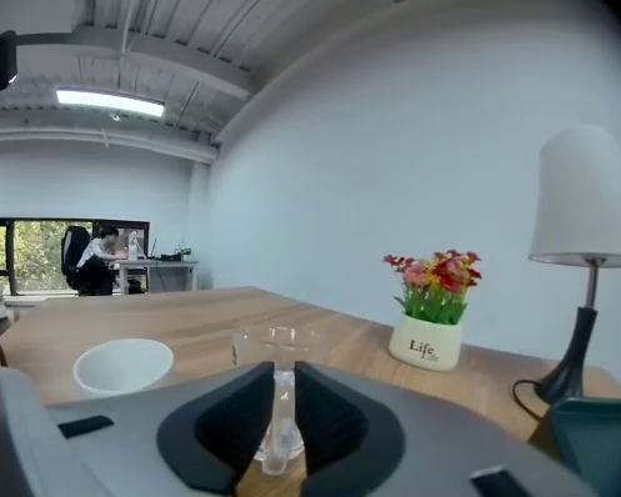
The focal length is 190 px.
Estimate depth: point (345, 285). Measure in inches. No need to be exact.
43
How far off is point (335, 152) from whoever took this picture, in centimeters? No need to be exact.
118
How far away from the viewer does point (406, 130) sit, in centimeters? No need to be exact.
89
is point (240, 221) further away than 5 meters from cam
No
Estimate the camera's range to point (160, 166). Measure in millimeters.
2436
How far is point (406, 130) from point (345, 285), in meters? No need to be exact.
0.91
